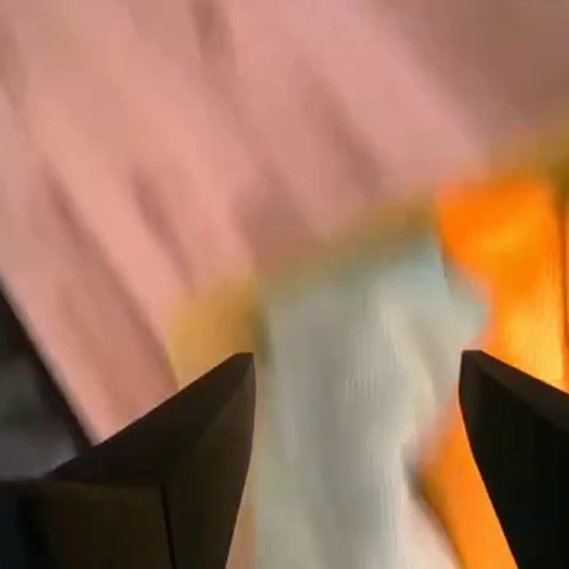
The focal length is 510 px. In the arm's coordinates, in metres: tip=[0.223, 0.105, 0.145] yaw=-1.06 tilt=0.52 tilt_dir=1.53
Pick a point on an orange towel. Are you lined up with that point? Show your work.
Orange towel: pixel (511, 253)
Spot straight below the gripper: (476, 297)
Gap right in the picture ≈ 0.014 m
Gap up in the picture ≈ 0.022 m
Picture right, in the arm's axes = (cos(yaw), sin(yaw)) = (cos(-1.06), sin(-1.06)) = (0.489, -0.872)
Picture up, in the arm's axes = (-sin(yaw), cos(yaw)) = (0.872, 0.489)
Move = gap right × picture right + gap up × picture up = 0.014 × (0.489, -0.872) + 0.022 × (0.872, 0.489) = (0.026, -0.001) m
New position = tip + move = (0.223, 0.105) + (0.026, -0.001) = (0.249, 0.104) m
Length of the move = √(0.026² + (-0.001)²) = 0.026 m
Lined up (within 0.02 m)? 0.026 ≥ 0.02, so no
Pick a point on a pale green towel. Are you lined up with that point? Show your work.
Pale green towel: pixel (345, 395)
Spot straight below the gripper: (476, 297)
Gap right in the picture ≈ -0.068 m
Gap up in the picture ≈ -0.057 m
Picture right, in the arm's axes = (cos(yaw), sin(yaw)) = (cos(-1.06), sin(-1.06)) = (0.489, -0.872)
Picture up, in the arm's axes = (-sin(yaw), cos(yaw)) = (0.872, 0.489)
Move = gap right × picture right + gap up × picture up = -0.068 × (0.489, -0.872) + (-0.057) × (0.872, 0.489) = (-0.083, 0.031) m
New position = tip + move = (0.223, 0.105) + (-0.083, 0.031) = (0.140, 0.136) m
Length of the move = √((-0.083)² + 0.031²) = 0.089 m
Lined up (within 0.02 m)? 0.089 ≥ 0.02, so no
